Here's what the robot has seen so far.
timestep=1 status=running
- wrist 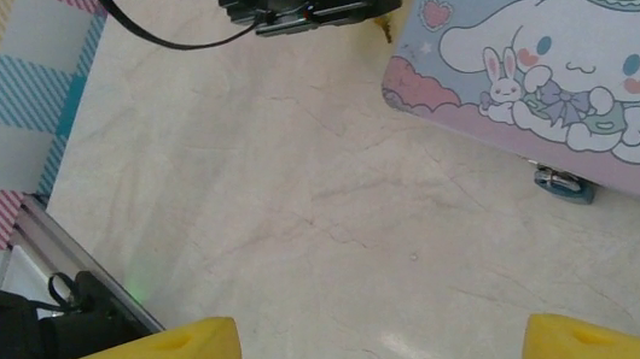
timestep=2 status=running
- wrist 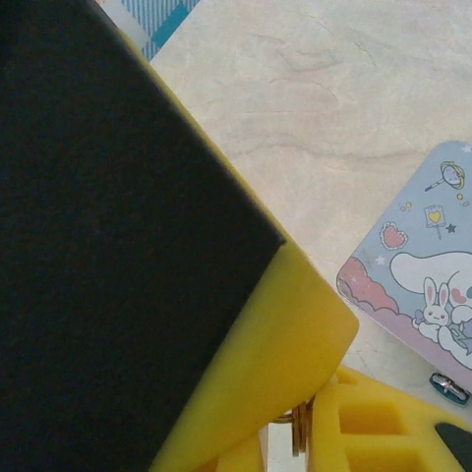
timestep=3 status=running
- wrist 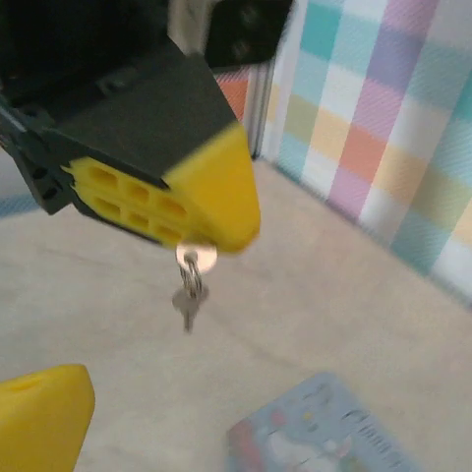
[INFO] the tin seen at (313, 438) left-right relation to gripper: right
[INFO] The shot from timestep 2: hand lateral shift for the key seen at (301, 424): right 3mm
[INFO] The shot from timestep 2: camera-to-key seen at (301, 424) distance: 68mm
